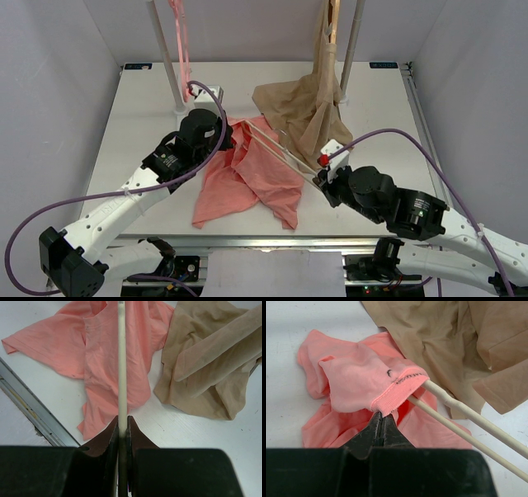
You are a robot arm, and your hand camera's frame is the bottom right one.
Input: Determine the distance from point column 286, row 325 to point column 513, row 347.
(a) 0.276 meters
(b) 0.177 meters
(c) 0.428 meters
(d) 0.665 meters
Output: (c)
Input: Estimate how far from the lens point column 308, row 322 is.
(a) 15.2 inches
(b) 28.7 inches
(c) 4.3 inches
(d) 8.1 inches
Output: (a)
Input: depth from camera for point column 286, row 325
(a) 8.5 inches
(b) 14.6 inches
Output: (b)
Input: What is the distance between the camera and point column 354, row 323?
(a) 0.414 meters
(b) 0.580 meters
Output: (a)
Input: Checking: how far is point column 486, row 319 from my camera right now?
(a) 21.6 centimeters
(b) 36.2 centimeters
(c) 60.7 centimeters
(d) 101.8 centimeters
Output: (b)
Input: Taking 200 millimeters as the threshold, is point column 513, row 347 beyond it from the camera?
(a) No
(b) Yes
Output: (b)
